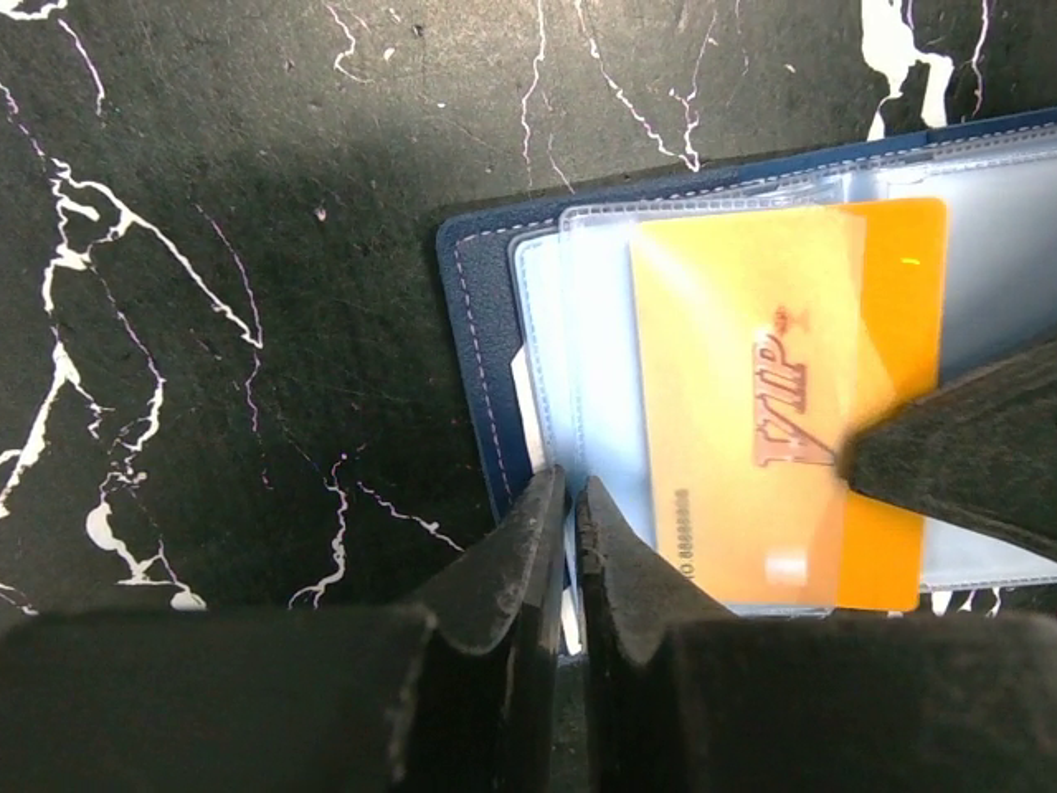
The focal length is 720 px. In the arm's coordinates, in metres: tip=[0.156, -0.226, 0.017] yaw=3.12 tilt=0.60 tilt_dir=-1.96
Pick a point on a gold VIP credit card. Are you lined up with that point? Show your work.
Gold VIP credit card: at (786, 296)
Going straight down, the gripper lands at: (560, 478)
Offset right in the image ≈ 0.041 m
Offset up in the image ≈ 0.041 m
Image right, in the arm's axes = (cos(yaw), sin(yaw)) = (cos(3.12), sin(3.12)) = (-1.000, 0.022)
Image up, in the arm's axes = (-sin(yaw), cos(yaw)) = (-0.022, -1.000)
Move = offset right × image right + offset up × image up = 0.041 × (-1.000, 0.022) + 0.041 × (-0.022, -1.000) = (-0.042, -0.040) m
New position = tip + move = (0.156, -0.226) + (-0.042, -0.040) = (0.114, -0.266) m
Length of the move = √((-0.042)² + (-0.040)²) = 0.058 m
Lined up (within 0.02 m)? 0.058 ≥ 0.02, so no
